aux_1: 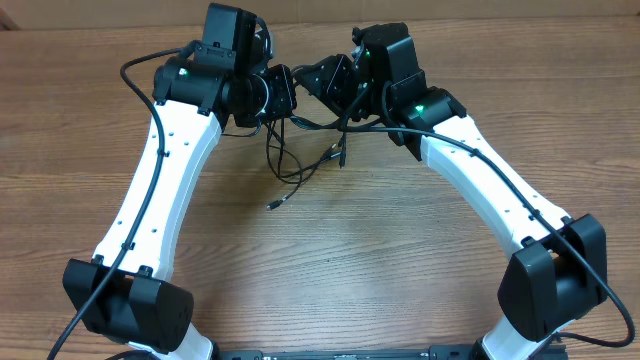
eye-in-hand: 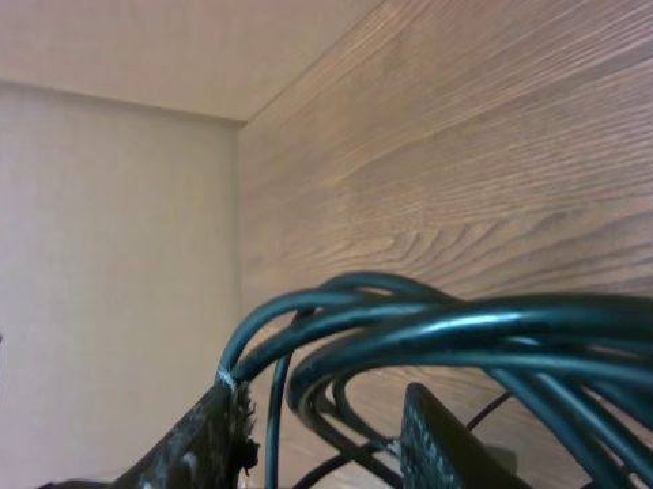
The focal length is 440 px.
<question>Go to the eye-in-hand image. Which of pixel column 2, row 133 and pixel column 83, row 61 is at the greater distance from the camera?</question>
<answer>Pixel column 2, row 133.</answer>
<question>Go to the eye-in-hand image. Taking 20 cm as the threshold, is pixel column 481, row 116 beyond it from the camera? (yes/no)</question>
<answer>Yes.</answer>
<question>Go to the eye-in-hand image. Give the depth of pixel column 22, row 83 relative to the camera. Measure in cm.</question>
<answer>64.7 cm.</answer>
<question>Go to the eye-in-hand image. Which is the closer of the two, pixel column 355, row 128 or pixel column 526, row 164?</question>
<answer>Pixel column 526, row 164.</answer>
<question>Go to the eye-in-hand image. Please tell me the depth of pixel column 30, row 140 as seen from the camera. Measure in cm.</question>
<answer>70.6 cm.</answer>
